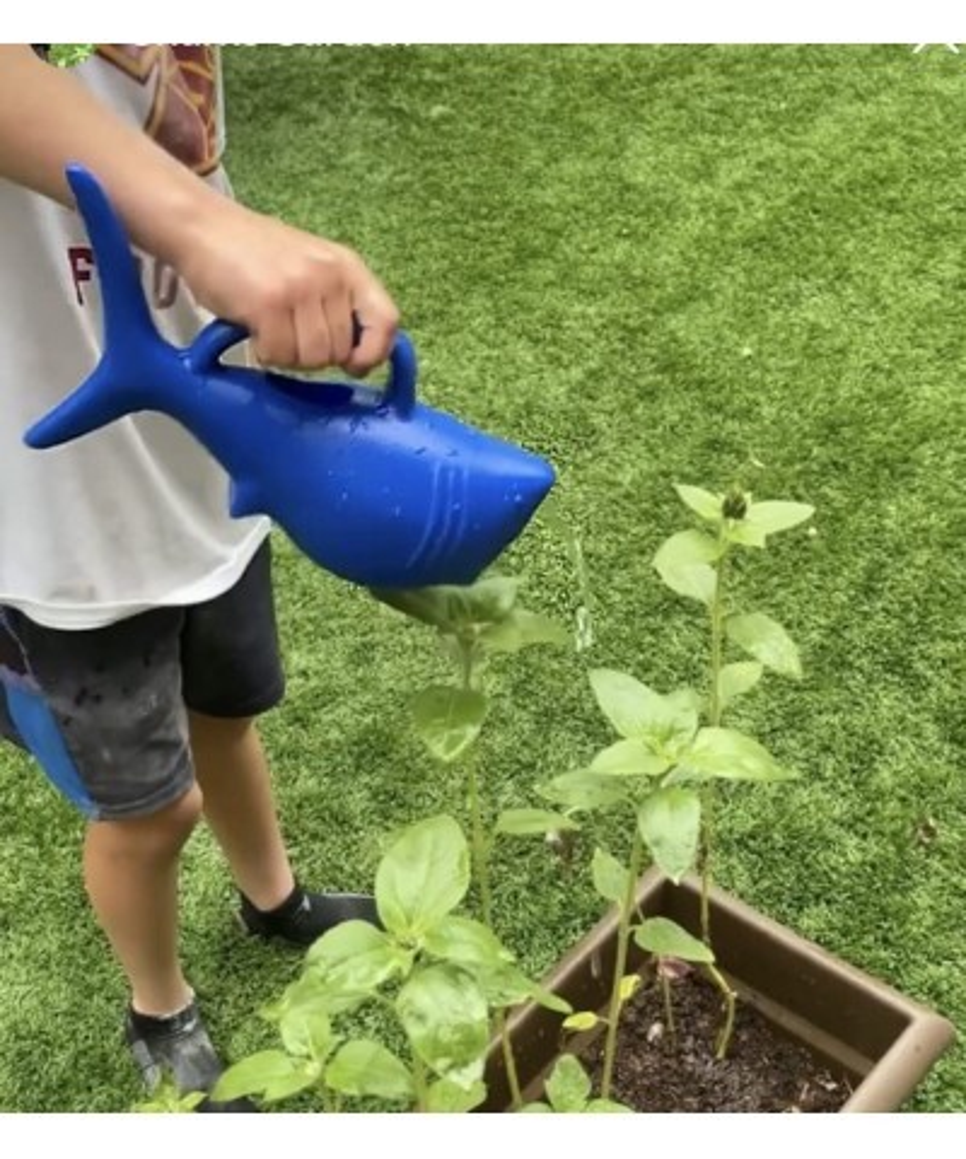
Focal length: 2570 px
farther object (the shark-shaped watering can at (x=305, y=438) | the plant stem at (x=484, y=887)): the plant stem
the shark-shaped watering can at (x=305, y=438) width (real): 0.14 m
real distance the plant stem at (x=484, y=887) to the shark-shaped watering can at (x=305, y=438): 0.43 m
